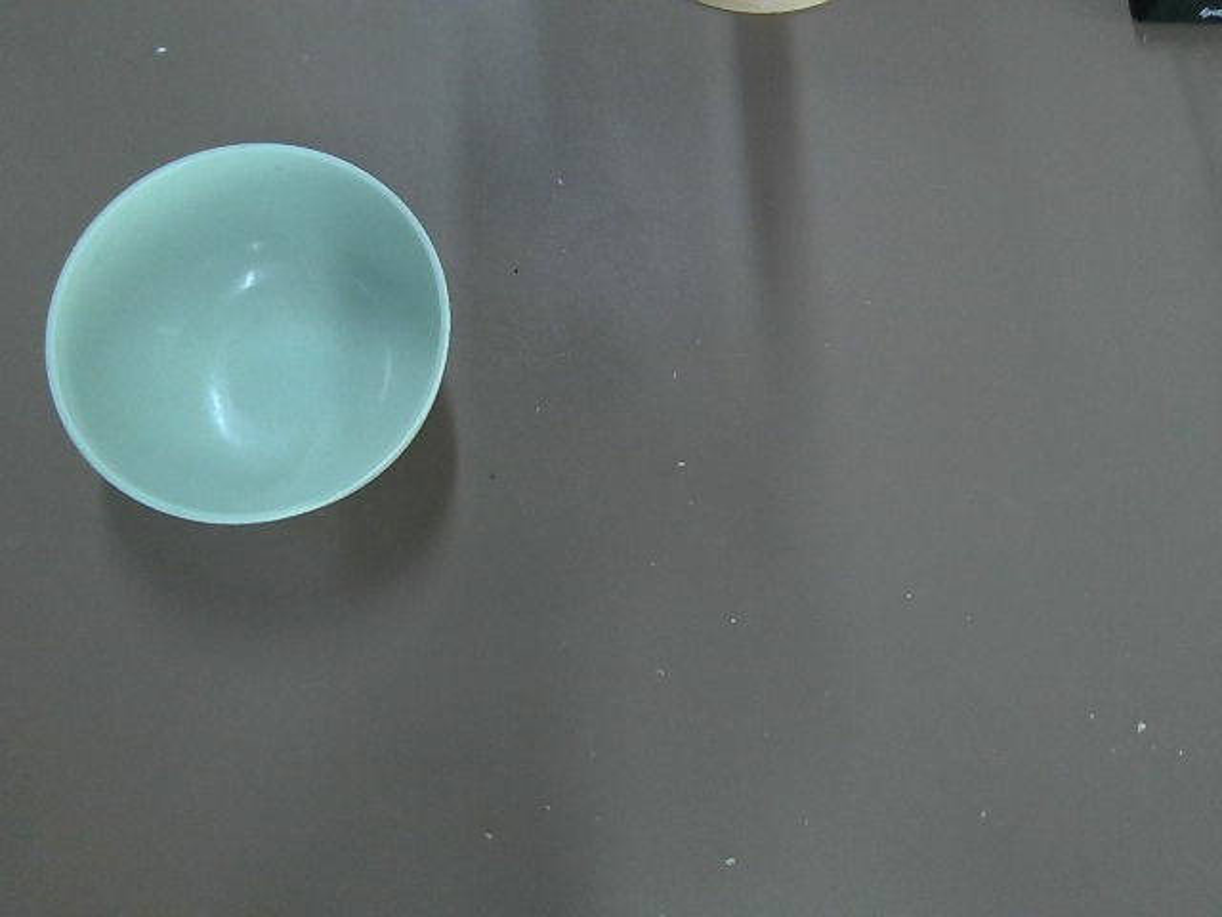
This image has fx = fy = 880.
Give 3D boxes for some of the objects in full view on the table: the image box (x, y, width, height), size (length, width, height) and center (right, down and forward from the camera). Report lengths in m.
1. light green bowl: [46, 143, 405, 380], [0.133, 0.129, 0.053], [-0.126, -0.041, 0.330] m

